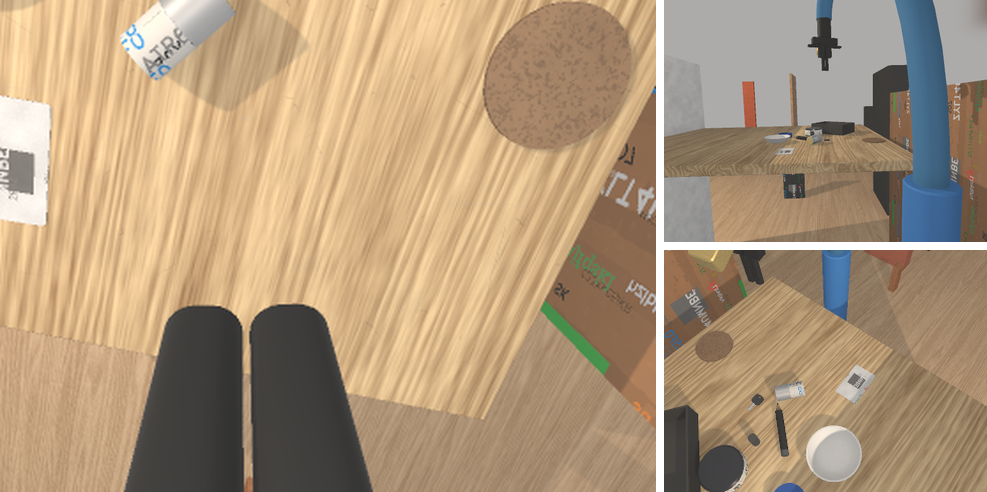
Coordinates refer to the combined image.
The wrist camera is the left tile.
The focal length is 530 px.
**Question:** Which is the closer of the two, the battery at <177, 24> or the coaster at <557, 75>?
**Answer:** battery

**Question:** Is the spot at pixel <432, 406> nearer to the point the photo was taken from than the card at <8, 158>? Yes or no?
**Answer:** no

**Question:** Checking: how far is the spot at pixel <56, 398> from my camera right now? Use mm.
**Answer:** 1464

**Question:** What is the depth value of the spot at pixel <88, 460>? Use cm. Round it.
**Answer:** 157

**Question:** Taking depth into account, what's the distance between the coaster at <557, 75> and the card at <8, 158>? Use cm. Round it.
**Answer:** 36

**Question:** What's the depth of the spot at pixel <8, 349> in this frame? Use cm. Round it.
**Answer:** 138

